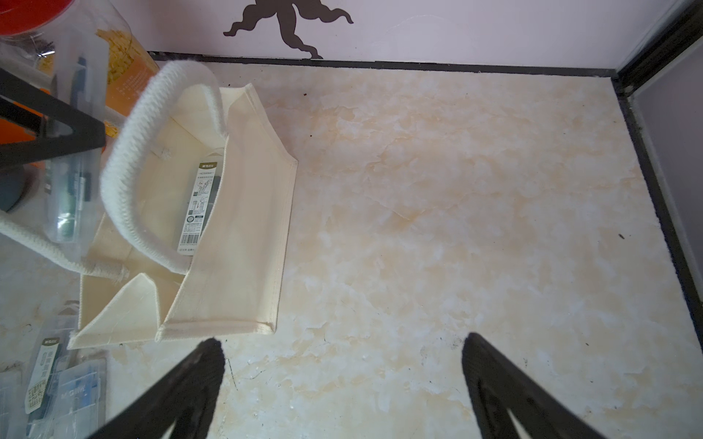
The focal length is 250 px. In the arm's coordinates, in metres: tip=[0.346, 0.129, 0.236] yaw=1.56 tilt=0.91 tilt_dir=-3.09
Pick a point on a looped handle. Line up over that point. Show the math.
Looped handle: pixel (179, 75)
Spot straight below the gripper: (360, 344)
Offset right in the picture: about -0.080 m
Offset up in the picture: about 0.115 m
Picture right, in the arm's axes = (cos(yaw), sin(yaw)) = (cos(1.56), sin(1.56)) = (0.011, 1.000)
Picture up, in the arm's axes = (-sin(yaw), cos(yaw)) = (-1.000, 0.011)
Move = offset right * picture right + offset up * picture up = -0.080 * (0.011, 1.000) + 0.115 * (-1.000, 0.011) = (-0.116, -0.079) m
Goal = tip + move = (0.346, 0.129) + (-0.116, -0.079) = (0.230, 0.050) m
Length of the move = sqrt((-0.116)^2 + (-0.079)^2) = 0.140 m
Already lined up (within 0.02 m)? 0.140 >= 0.02, so no
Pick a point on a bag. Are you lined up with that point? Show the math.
Bag: pixel (211, 293)
Spot straight below the gripper: (360, 344)
Offset right in the picture: about -0.130 m
Offset up in the picture: about 0.040 m
Picture right, in the arm's axes = (cos(yaw), sin(yaw)) = (cos(1.56), sin(1.56)) = (0.011, 1.000)
Picture up, in the arm's axes = (-sin(yaw), cos(yaw)) = (-1.000, 0.011)
Move = offset right * picture right + offset up * picture up = -0.130 * (0.011, 1.000) + 0.040 * (-1.000, 0.011) = (-0.041, -0.130) m
Goal = tip + move = (0.346, 0.129) + (-0.041, -0.130) = (0.305, -0.001) m
Length of the move = sqrt((-0.041)^2 + (-0.130)^2) = 0.136 m
Lined up (within 0.02 m)? 0.136 >= 0.02, so no
